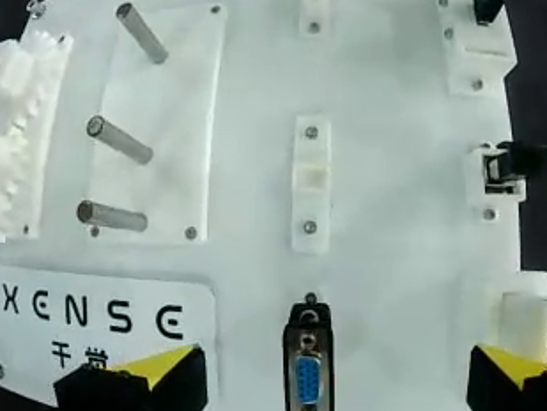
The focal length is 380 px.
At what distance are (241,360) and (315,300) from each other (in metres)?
0.042

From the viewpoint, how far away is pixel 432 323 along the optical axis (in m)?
0.143

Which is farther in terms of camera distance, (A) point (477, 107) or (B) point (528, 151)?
(A) point (477, 107)

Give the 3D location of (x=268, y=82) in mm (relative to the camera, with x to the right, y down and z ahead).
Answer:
(-4, -56, 167)

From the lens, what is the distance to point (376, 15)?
165 mm

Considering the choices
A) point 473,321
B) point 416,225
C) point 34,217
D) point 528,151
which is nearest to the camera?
point 528,151

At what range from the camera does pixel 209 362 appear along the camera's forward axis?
0.499 feet

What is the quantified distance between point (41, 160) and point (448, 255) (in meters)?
0.211

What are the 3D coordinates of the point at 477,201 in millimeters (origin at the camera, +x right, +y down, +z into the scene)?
(83, -2, 138)

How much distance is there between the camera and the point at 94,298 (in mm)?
162

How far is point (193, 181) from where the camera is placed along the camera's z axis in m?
0.159

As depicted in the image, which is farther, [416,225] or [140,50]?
[140,50]

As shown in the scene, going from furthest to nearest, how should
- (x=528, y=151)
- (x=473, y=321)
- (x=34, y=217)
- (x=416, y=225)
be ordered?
(x=34, y=217)
(x=416, y=225)
(x=473, y=321)
(x=528, y=151)

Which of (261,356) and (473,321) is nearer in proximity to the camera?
(473,321)

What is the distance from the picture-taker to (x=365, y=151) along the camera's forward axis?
0.156 m

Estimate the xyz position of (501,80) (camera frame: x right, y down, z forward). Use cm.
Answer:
(10.6, -6.3, 14.9)

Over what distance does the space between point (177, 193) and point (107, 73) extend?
8.5cm

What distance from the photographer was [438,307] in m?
0.143

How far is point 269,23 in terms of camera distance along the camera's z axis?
6.76 inches

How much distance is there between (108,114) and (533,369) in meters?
0.198

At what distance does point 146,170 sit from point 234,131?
0.044 metres

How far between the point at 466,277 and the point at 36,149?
0.226m

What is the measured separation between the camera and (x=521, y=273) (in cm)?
11.6
